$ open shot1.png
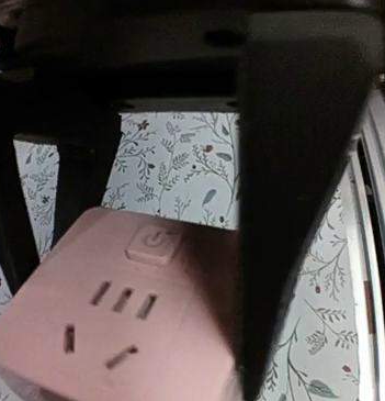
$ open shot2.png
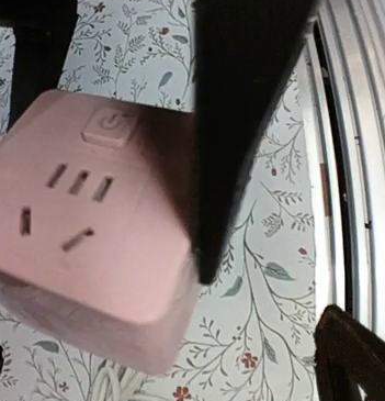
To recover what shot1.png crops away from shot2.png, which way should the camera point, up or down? Down
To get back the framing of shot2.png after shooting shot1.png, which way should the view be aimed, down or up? Down
